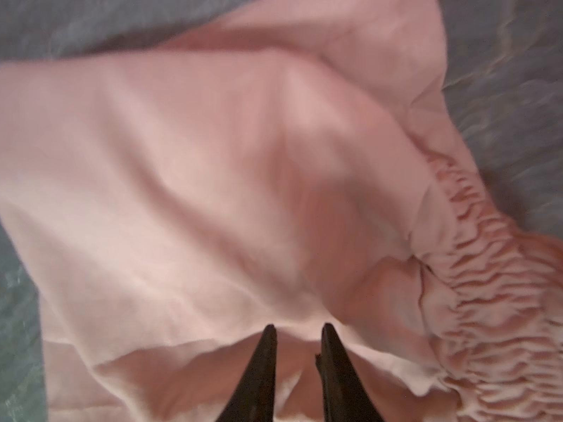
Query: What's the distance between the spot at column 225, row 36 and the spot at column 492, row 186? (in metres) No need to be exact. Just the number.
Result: 0.18
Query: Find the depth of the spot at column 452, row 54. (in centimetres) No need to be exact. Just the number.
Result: 13
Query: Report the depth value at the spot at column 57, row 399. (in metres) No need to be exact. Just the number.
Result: 0.17
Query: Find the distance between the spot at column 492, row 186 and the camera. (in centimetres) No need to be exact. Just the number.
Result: 13
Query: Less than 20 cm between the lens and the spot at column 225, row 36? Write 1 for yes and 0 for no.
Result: 1
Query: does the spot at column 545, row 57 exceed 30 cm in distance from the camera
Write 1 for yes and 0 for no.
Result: 0
